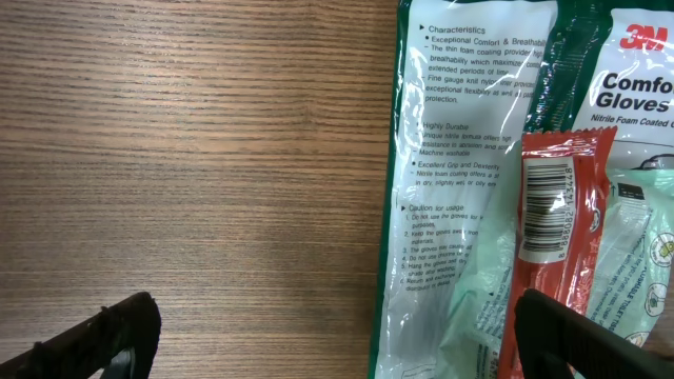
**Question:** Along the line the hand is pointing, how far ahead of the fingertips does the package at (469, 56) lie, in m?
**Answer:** 0.062 m

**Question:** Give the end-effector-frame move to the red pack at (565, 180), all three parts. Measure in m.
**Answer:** right by 0.067 m, up by 0.031 m, forward by 0.019 m

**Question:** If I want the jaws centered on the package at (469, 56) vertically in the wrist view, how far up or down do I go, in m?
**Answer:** up by 0.062 m

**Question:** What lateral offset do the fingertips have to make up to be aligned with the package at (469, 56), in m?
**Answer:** right by 0.048 m

